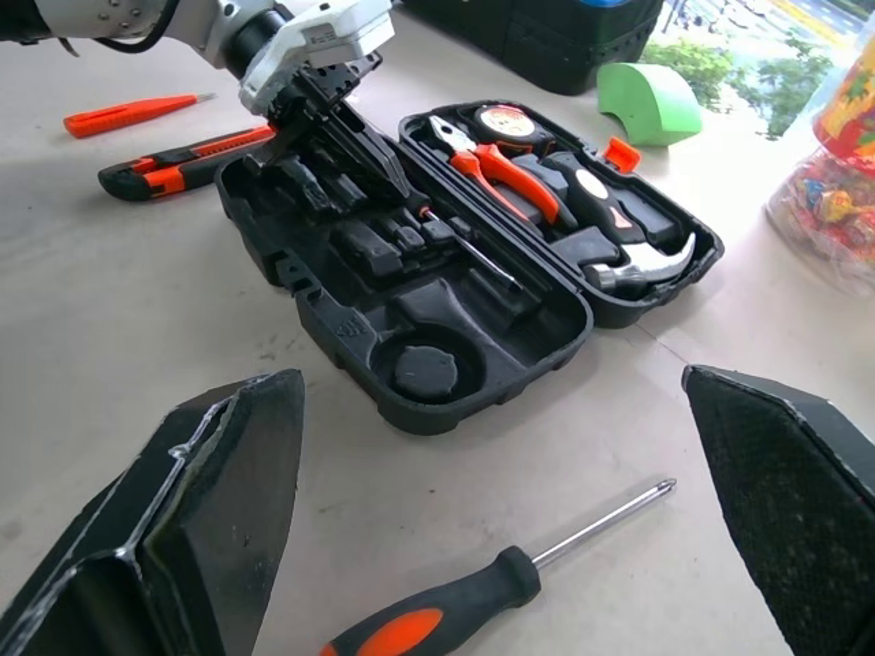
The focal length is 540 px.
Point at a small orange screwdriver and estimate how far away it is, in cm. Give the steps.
Position in the image: (130, 115)
Edge pixels: (66, 129), (205, 97)
Size in the image = √((205 − 66)² + (129 − 97)²) = 143 px
Physical size ≈ 11.3 cm
Distance = focal length × physical size ÷ size in the image = 540 × 11.3 ÷ 143 = 42.7 cm
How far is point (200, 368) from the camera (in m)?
0.280
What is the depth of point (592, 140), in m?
0.499
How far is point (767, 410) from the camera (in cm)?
7.4
